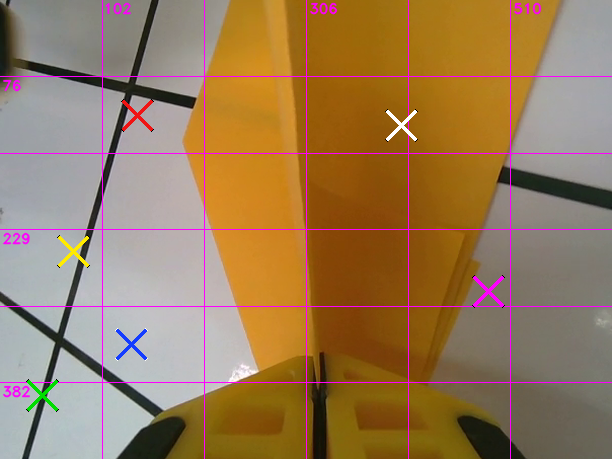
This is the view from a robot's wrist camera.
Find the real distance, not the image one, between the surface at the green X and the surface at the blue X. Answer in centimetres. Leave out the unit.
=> 5.5
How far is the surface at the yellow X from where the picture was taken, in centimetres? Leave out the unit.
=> 15.5
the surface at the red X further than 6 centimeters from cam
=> yes
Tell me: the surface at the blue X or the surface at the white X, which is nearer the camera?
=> surface at the white X
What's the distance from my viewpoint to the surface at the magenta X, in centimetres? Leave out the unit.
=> 9.0
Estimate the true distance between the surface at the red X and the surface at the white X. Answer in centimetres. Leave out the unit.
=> 9.7
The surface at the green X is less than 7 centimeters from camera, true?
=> no
